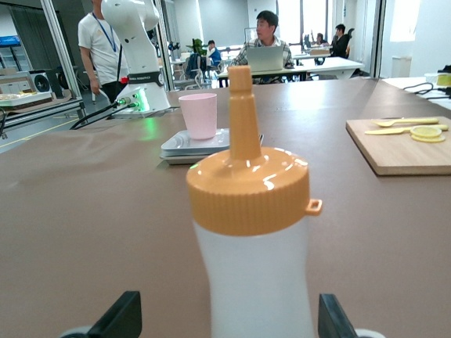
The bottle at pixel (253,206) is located 3.0 inches from the end effector's fingertips.
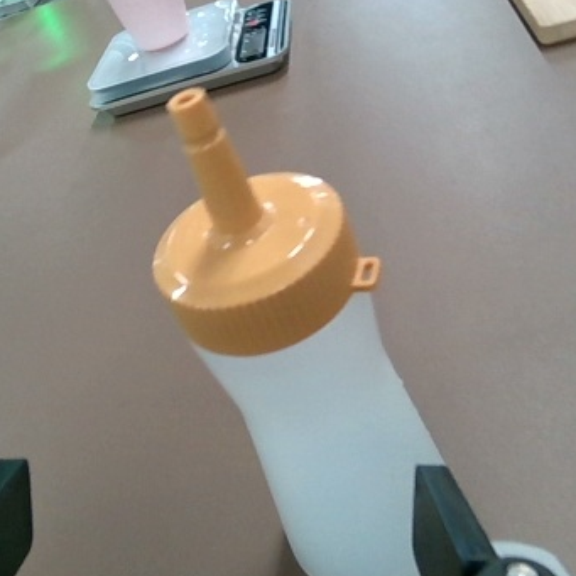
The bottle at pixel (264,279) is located 2.1 inches from the end effector's fingertips.
